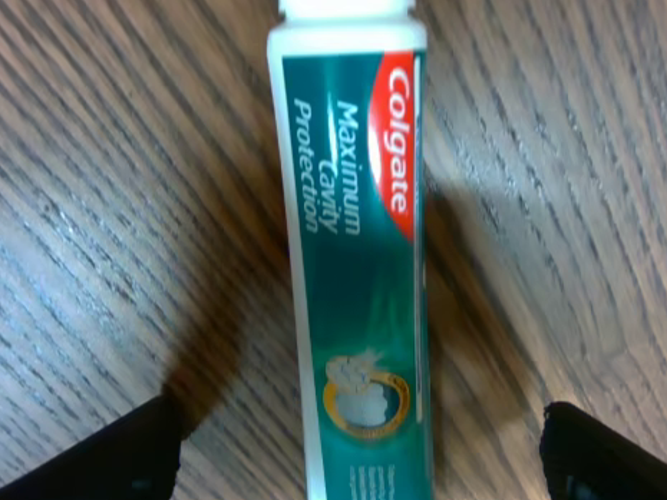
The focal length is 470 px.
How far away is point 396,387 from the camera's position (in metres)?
0.08

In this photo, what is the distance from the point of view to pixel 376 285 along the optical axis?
7.3 centimetres

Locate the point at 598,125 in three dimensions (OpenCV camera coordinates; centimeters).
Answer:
(4.9, -2.3, 8.2)

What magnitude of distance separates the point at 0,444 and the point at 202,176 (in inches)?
2.82

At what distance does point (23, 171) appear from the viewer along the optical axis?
3.20 inches

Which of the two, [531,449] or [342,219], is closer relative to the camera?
[342,219]

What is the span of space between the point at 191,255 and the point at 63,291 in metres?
0.02

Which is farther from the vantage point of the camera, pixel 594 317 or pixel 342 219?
pixel 594 317

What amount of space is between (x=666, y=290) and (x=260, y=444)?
94 millimetres

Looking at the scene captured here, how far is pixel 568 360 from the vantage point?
99 mm

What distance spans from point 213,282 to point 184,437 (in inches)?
1.45

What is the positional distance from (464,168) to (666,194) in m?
0.04

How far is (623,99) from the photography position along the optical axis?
0.08 metres

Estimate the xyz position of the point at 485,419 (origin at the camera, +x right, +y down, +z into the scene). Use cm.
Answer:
(3.4, 3.8, 10.3)

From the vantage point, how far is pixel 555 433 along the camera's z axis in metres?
0.09

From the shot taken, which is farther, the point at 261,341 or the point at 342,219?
the point at 261,341

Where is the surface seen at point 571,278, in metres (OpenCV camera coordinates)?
(0.049, 0.006, 0.092)

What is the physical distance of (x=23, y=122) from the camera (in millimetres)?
79

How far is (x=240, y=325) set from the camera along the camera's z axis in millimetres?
92

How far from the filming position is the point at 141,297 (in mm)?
90
